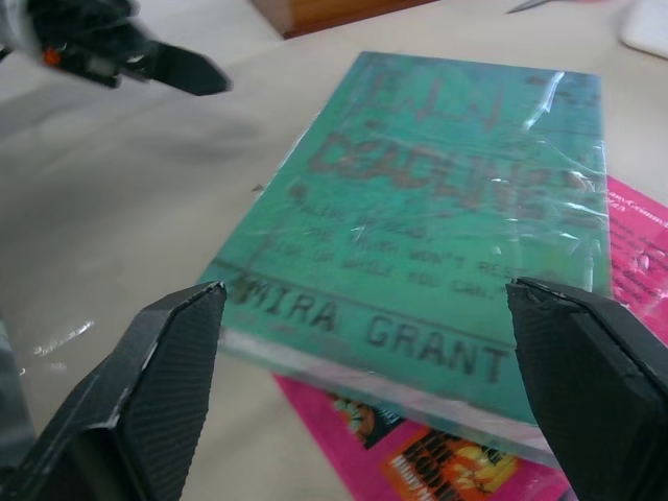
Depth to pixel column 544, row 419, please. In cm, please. 8.2 cm
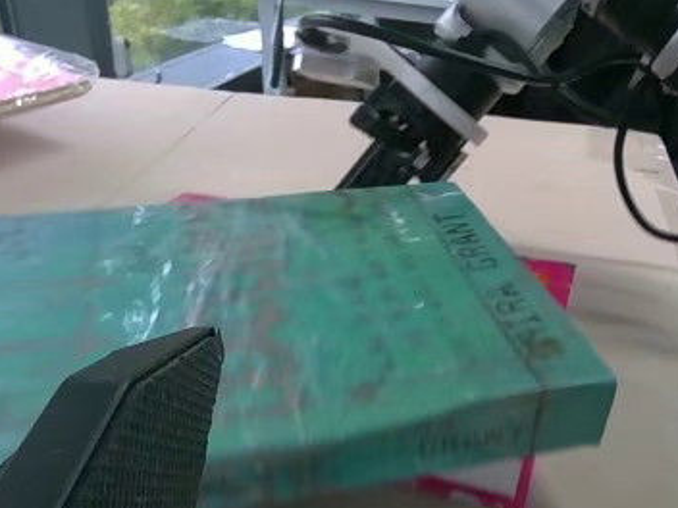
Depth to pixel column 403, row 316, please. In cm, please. 26.3 cm
